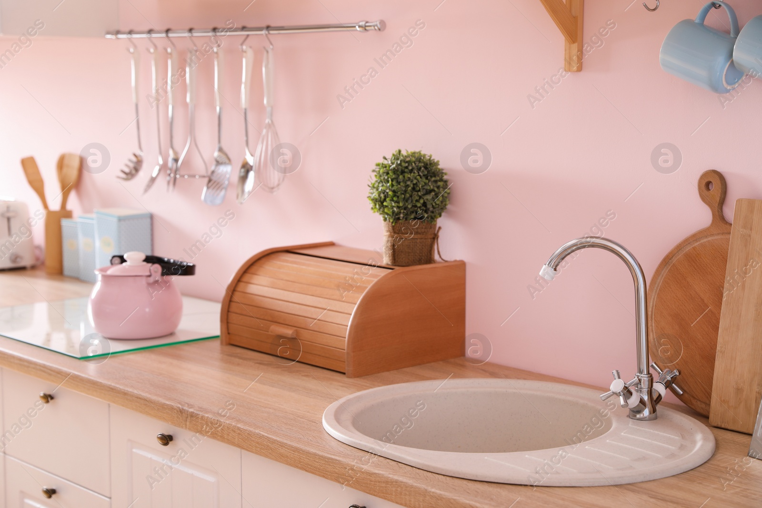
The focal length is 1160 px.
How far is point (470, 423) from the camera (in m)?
1.800
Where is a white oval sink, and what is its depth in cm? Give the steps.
Position in the image: (518, 433)
Edge pixels: (323, 415), (713, 449)
Size in pixels = sqrt((713 - 323)^2 + (449 - 415)^2) = 391 px
Physical size ≈ 58.7 cm
Distance from the camera = focal length * physical size / size in pixels = 1160 * 58.7 / 391 = 174.1 cm
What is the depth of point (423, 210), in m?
1.913
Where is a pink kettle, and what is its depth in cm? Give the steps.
Position in the image: (137, 297)
Edge pixels: (90, 321), (194, 269)
Size in pixels = sqrt((194 - 90)^2 + (321 - 269)^2) = 116 px
Physical size ≈ 20.3 cm
Distance from the camera = focal length * physical size / size in pixels = 1160 * 20.3 / 116 = 203.0 cm
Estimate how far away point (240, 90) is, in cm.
227.3
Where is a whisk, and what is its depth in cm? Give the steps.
Position in the image: (269, 133)
Edge pixels: (266, 29), (270, 192)
Size in pixels = sqrt((270 - 266)^2 + (192 - 29)^2) = 163 px
Physical size ≈ 31.5 cm
Distance from the camera = focal length * physical size / size in pixels = 1160 * 31.5 / 163 = 224.2 cm
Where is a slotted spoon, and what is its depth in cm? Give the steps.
Position in the image: (219, 154)
Edge pixels: (215, 205), (216, 49)
Size in pixels = sqrt((216 - 215)^2 + (205 - 49)^2) = 156 px
Physical size ≈ 31.3 cm
Distance from the camera = focal length * physical size / size in pixels = 1160 * 31.3 / 156 = 232.7 cm
